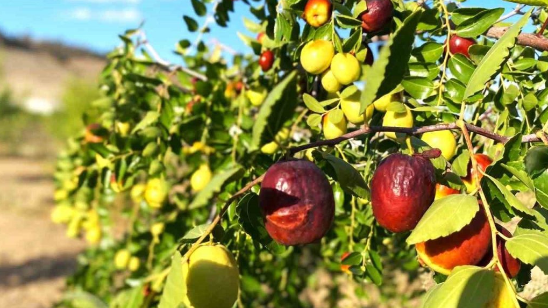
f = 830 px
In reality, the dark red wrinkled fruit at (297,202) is 27 millimetres wide.
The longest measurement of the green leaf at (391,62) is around 39 millimetres.
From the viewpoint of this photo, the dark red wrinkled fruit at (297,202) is 300 millimetres away.
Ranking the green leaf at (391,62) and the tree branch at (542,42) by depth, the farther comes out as the tree branch.
